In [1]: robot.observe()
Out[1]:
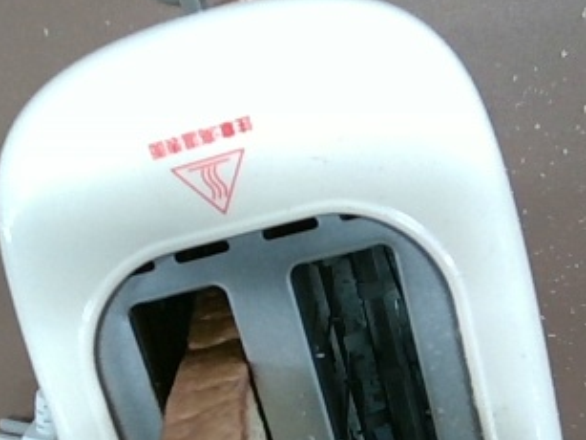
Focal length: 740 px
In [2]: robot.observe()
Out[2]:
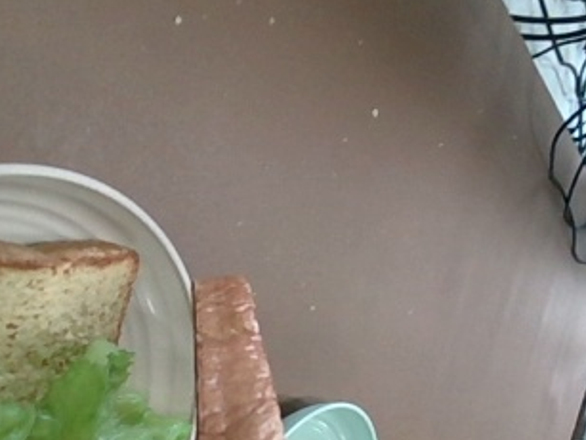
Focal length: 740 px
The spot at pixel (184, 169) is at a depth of 0.332 metres.
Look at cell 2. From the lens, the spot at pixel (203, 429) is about 0.153 metres away.
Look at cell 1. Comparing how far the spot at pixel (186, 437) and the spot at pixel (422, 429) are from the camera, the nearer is the spot at pixel (186, 437).
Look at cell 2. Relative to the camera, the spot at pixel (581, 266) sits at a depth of 1.063 metres.
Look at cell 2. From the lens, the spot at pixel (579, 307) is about 1.114 metres away.
